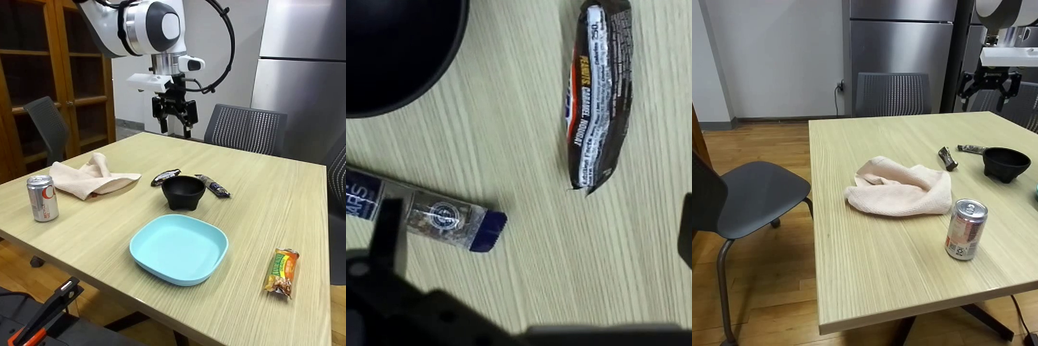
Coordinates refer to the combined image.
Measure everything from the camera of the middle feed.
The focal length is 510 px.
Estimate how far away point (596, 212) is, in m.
0.365
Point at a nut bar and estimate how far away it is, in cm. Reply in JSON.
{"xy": [447, 219], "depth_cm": 34.4}
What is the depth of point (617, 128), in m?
0.302
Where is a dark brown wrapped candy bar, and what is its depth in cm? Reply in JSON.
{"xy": [603, 94], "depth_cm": 29.5}
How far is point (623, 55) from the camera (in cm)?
28.1
